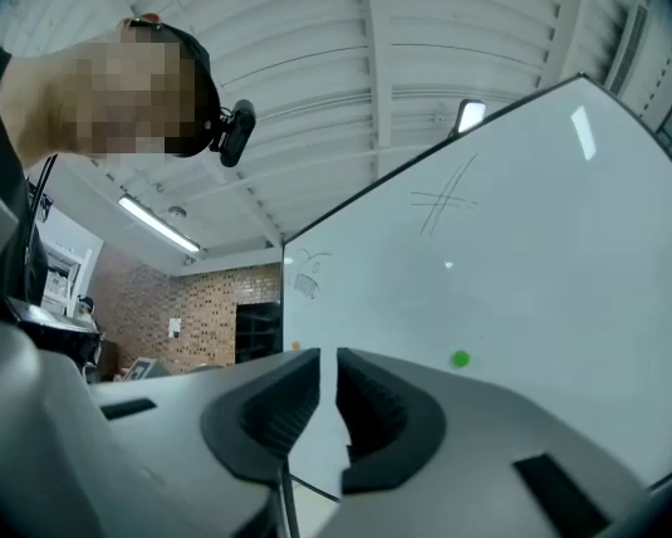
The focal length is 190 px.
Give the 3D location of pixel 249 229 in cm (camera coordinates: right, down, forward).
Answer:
(-135.7, -60.5, 275.8)

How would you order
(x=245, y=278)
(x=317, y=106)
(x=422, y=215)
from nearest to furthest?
1. (x=422, y=215)
2. (x=317, y=106)
3. (x=245, y=278)

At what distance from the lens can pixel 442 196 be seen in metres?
0.392

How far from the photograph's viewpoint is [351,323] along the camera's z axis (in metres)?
0.495

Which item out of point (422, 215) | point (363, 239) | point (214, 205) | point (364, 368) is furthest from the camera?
point (214, 205)

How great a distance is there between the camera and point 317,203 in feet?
7.945

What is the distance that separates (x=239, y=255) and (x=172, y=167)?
1778 mm

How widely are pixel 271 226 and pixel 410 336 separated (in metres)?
2.680

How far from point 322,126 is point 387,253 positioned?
1555 mm

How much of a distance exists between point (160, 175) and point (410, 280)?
2.613 m

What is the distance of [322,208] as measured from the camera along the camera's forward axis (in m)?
2.523

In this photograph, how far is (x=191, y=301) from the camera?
9.460 ft

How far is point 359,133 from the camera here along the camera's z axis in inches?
58.96

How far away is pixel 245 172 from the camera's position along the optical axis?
1.767 metres

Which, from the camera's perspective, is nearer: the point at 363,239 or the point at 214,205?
the point at 363,239

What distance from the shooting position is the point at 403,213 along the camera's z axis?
1.501 ft

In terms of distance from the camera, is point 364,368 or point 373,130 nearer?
point 364,368

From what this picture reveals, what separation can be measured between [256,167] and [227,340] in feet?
7.961

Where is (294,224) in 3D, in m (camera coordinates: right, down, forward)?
(-0.636, -0.680, 2.806)

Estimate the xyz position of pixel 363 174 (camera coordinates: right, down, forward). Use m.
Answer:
(0.324, -1.083, 2.004)

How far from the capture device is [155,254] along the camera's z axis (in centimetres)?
272.5

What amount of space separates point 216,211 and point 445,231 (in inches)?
108.22

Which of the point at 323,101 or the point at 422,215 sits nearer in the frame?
the point at 422,215
